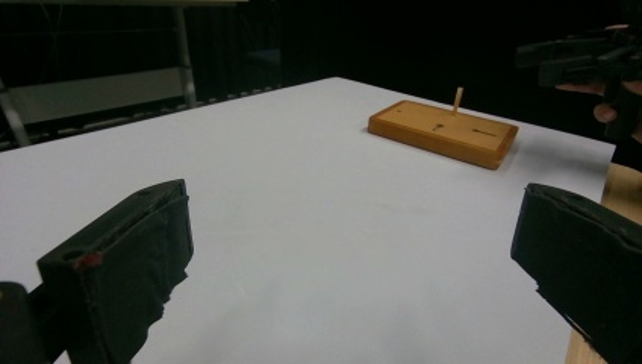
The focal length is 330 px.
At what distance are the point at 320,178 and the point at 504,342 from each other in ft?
0.68

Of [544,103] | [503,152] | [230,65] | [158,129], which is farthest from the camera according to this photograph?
[230,65]

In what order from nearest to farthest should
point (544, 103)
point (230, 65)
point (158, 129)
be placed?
1. point (158, 129)
2. point (544, 103)
3. point (230, 65)

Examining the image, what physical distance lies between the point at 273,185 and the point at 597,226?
27.4cm

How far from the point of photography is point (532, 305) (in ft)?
0.69

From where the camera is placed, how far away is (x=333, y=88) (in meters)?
0.65

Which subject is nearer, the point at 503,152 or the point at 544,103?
the point at 503,152

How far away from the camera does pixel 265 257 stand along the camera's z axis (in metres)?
0.24

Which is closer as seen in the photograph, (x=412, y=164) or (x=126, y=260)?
(x=126, y=260)

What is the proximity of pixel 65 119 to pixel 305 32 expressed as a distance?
1.33 meters

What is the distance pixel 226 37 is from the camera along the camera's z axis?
2086mm

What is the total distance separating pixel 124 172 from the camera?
327 millimetres

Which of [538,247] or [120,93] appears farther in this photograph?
[120,93]

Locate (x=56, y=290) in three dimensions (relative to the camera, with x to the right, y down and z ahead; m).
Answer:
(-0.043, 0.018, 0.053)

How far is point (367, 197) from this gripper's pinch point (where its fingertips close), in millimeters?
200

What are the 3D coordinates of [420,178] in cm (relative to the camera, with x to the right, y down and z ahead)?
(10.5, -0.4, 34.9)

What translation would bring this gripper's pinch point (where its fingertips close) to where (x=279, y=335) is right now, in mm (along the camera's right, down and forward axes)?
(-33, 79, 70)

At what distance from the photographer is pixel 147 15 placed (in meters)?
1.73

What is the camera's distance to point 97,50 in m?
1.59

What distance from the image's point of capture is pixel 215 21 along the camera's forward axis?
78.99 inches

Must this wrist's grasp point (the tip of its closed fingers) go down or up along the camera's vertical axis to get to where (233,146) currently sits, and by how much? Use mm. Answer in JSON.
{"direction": "up", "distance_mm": 50}

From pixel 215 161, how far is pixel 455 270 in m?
0.26

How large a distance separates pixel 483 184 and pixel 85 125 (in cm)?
215.9

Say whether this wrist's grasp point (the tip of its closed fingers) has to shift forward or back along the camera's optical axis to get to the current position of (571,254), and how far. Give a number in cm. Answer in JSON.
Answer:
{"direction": "back", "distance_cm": 3.8}

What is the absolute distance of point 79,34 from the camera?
151.6 centimetres

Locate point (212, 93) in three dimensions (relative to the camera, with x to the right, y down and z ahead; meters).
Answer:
(-0.715, -0.586, 2.162)

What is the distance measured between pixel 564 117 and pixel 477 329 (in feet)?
1.99
